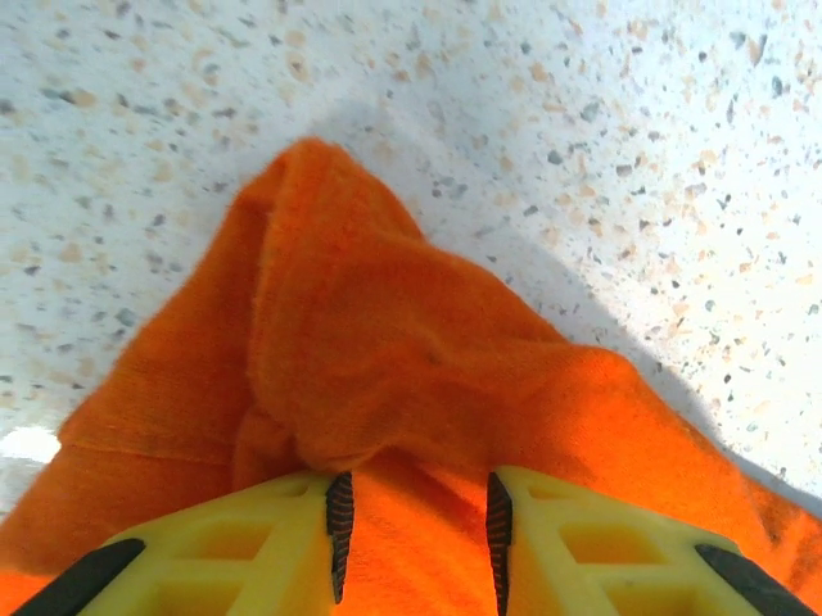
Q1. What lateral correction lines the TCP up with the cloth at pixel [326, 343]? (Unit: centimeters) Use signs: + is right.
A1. -1.4

